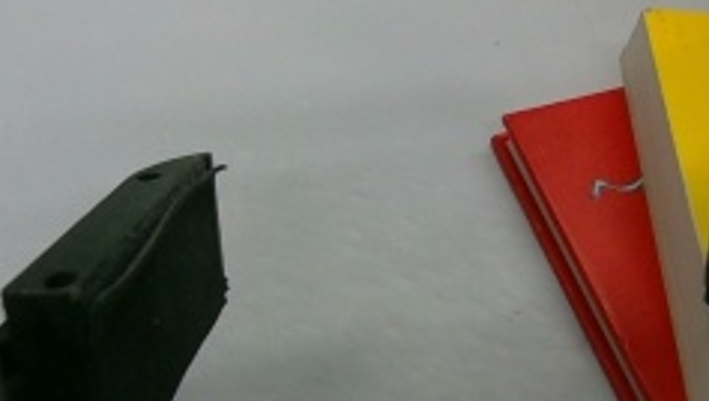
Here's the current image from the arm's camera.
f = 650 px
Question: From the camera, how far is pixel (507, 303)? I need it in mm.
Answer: Approximately 133 mm.

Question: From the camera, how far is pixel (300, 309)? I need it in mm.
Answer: Approximately 135 mm.

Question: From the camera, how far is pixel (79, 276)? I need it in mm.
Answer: Approximately 65 mm.

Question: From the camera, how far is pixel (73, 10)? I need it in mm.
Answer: Approximately 182 mm.

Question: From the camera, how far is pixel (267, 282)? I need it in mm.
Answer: Approximately 138 mm.

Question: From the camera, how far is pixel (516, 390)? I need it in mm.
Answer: Approximately 124 mm.

